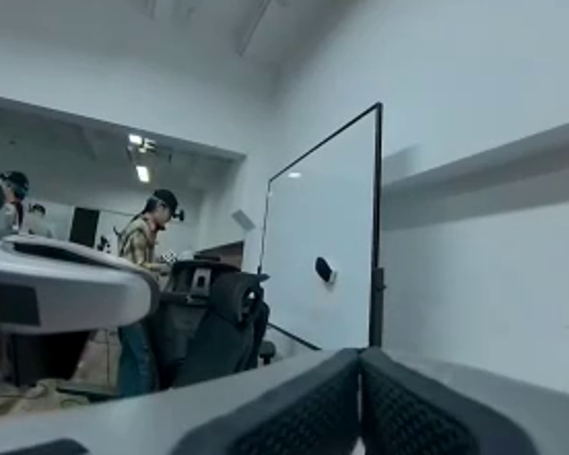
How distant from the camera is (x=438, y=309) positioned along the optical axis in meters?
1.001

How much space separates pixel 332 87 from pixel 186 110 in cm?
150.1

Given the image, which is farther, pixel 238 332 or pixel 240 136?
pixel 240 136

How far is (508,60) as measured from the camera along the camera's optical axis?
655 millimetres

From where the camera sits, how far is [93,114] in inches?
94.54

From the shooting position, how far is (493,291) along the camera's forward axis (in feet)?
2.614

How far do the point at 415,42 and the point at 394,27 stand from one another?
0.227 metres

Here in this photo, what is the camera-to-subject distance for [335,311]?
109.7 cm

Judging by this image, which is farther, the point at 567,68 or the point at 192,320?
the point at 192,320

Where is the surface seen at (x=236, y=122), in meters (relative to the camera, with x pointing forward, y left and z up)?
(2.810, 0.467, 0.954)

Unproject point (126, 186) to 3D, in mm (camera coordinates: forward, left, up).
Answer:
(4834, 2496, 604)

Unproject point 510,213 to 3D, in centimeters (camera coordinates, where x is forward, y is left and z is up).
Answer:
(76.3, -66.1, 3.2)

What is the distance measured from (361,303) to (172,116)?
2.395 metres

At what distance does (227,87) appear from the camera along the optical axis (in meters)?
2.792

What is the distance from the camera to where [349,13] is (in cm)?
167.3

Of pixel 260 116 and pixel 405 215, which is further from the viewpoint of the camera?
pixel 260 116

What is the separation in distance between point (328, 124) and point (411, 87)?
0.688 meters

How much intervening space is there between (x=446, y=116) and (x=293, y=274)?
978 millimetres

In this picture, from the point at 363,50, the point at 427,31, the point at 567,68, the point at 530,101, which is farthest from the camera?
the point at 363,50

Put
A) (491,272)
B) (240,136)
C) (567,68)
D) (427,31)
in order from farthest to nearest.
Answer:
(240,136), (427,31), (491,272), (567,68)

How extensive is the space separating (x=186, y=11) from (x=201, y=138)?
1222 millimetres

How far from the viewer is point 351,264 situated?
103.0 cm

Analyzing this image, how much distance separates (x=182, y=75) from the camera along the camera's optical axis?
264.9cm
